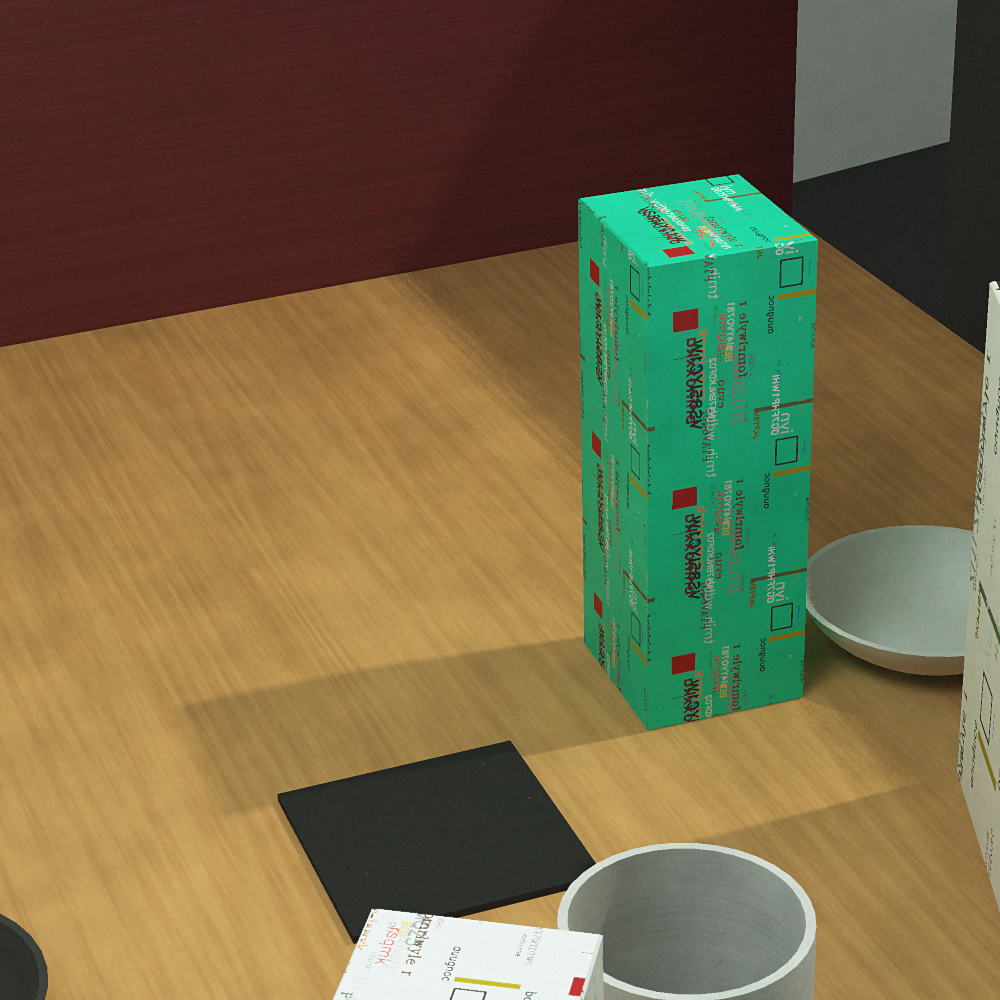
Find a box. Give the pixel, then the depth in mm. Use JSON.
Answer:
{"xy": [696, 445], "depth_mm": 992}

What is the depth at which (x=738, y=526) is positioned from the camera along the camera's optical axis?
101.5 cm

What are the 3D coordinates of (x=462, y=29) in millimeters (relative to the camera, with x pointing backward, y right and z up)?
(-1419, -21, 258)

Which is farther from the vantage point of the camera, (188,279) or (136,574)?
(188,279)

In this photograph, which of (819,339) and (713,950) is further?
(819,339)

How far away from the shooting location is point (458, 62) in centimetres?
142.7

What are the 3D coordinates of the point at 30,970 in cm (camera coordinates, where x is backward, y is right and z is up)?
(-88.3, -16.0, -16.1)

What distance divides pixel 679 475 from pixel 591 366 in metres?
0.066

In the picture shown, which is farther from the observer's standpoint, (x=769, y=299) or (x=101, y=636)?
(x=101, y=636)

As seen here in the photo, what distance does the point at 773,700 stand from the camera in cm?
106.0

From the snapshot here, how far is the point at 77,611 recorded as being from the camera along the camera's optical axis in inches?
45.02

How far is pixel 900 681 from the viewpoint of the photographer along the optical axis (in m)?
1.074

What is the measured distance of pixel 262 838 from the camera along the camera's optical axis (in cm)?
98.8

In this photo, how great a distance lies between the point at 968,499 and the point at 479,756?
311mm

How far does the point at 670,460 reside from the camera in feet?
3.252

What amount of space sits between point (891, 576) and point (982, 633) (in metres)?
0.182

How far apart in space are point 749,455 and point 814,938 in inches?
10.96

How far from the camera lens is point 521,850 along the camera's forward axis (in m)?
0.971

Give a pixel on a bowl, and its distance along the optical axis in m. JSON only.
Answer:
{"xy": [895, 596], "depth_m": 1.126}
